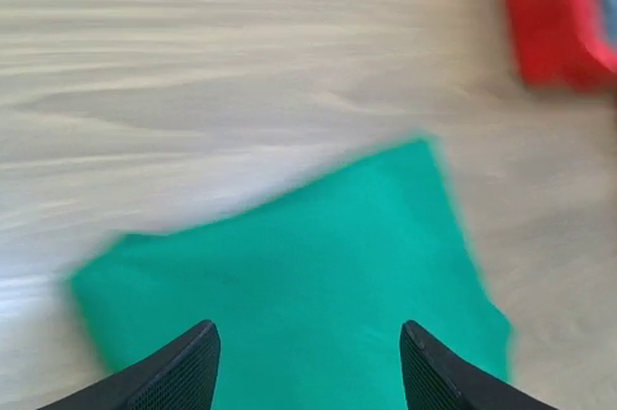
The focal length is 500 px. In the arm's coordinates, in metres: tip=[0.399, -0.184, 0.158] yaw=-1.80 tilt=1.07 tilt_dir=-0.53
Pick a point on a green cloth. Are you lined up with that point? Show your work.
Green cloth: pixel (308, 280)
Going straight down, the gripper lands at: (193, 331)
Error right in the image ~ 0.062 m
Error up in the image ~ 0.030 m
Image right, in the arm's axes = (cos(yaw), sin(yaw)) = (cos(-1.80), sin(-1.80)) = (-0.227, -0.974)
Image up, in the arm's axes = (-sin(yaw), cos(yaw)) = (0.974, -0.227)
Move = error right * image right + error up * image up = 0.062 * (-0.227, -0.974) + 0.030 * (0.974, -0.227) = (0.015, -0.067) m
Target = tip + move = (0.399, -0.184) + (0.015, -0.067) = (0.414, -0.251) m
Length of the move = sqrt(0.015**2 + (-0.067)**2) = 0.069 m
Lined up (within 0.02 m)? 0.069 >= 0.02, so no
